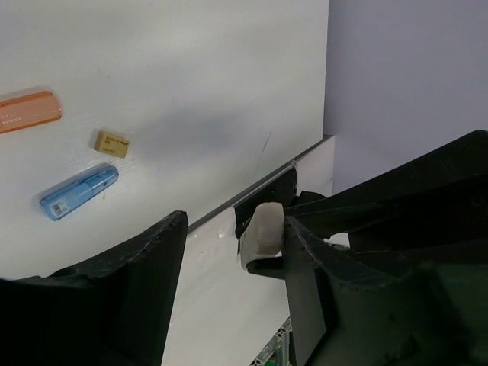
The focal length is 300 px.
Q1. How wide do my fingers need to spread to hold the tan block? In cm, please.
A1. around 2.3cm

Q2. What's the minimum gripper opening that fits around the light-blue stick at (79, 191)? In cm, please.
A2. around 2.8cm

Q3. Need to know how long the light-blue stick at (79, 191) is before moving on. In cm, please.
A3. around 8.5cm

Q4. closer to camera: the light-blue stick at (79, 191) or the orange stick at (27, 111)?
A4. the orange stick

Q5. What is the maximum extent of the tan block? In cm, please.
A5. around 3.4cm

